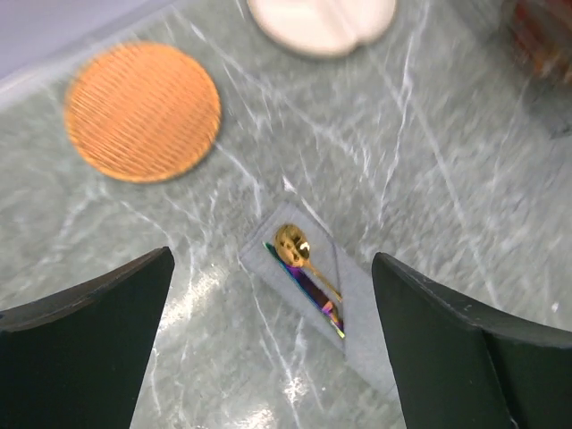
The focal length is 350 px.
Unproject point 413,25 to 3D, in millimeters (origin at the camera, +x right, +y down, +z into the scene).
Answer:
(190, -282, 512)

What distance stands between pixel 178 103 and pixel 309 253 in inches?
9.68

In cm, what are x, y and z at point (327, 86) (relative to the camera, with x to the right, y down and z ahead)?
(5.8, -17.8, 47.6)

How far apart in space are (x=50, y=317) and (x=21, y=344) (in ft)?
0.04

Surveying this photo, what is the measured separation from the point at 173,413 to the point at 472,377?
39.3 cm

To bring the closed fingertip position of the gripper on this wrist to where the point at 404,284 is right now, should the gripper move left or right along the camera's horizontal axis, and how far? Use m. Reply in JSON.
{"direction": "right", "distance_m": 0.043}

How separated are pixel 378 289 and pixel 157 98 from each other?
1.288 feet

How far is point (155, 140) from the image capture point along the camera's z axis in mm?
421

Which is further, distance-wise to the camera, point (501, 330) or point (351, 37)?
point (351, 37)

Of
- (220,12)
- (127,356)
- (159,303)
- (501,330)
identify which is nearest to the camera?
(501,330)

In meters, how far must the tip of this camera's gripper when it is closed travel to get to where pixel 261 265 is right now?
0.27

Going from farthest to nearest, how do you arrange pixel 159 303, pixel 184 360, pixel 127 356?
pixel 184 360 > pixel 159 303 > pixel 127 356

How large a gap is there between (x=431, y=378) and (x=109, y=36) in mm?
527

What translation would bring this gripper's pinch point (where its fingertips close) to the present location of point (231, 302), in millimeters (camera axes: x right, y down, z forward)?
(-57, 82, 258)

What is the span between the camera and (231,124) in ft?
1.47

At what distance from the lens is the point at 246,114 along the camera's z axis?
454 mm

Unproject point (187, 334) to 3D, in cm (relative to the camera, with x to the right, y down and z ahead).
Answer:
(-11.1, 13.4, 39.5)

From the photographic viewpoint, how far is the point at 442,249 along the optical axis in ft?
1.48

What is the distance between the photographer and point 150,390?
0.38 m

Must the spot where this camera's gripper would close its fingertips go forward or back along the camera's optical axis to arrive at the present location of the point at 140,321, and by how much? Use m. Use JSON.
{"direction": "back", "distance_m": 0.031}

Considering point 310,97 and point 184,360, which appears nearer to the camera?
point 184,360

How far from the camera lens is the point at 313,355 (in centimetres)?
40.8

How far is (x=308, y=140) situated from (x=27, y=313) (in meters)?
0.41

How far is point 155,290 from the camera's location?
5.18 inches

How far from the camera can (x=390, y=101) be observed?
1.583 ft

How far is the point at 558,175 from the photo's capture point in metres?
0.49

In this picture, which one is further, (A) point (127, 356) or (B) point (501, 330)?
(A) point (127, 356)
